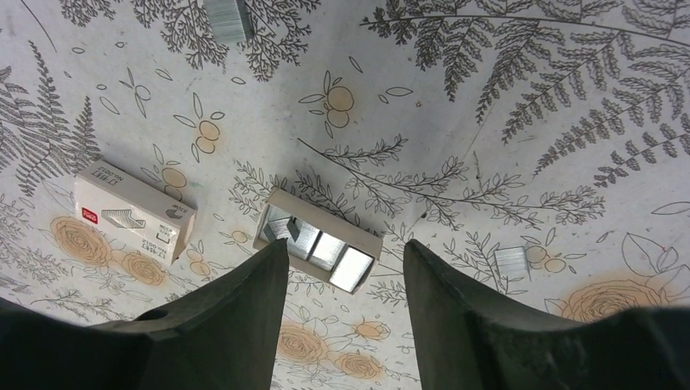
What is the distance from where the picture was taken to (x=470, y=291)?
0.291ft

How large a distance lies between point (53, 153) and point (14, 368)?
7.89 inches

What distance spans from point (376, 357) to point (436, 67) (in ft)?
0.567

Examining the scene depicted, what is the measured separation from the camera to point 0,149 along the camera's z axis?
0.195m

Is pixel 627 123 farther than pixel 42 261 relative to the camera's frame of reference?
No

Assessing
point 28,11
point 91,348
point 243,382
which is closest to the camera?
point 91,348

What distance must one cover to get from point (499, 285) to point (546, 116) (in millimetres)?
83

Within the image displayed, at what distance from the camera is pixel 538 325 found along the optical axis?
2.41 inches

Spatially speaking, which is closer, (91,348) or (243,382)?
(91,348)

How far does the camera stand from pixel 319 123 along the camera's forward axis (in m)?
0.146

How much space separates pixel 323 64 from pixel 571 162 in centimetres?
9.7

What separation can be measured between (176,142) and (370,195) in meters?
0.091

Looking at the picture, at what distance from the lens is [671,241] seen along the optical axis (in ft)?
0.460

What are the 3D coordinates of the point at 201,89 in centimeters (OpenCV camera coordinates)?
(-5.8, -4.3, 15.0)

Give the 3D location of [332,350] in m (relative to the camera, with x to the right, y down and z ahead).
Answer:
(-0.008, 0.098, 0.228)

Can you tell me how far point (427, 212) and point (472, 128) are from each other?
0.041m

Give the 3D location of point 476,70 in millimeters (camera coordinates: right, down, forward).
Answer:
(44, -42, 123)

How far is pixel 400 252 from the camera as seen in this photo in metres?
0.173

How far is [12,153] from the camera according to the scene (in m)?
0.195

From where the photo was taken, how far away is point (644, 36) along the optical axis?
0.108 metres

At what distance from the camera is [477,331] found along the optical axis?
0.064m

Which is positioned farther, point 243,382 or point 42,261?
point 42,261

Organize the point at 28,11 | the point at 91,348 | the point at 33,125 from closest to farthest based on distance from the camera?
1. the point at 91,348
2. the point at 28,11
3. the point at 33,125
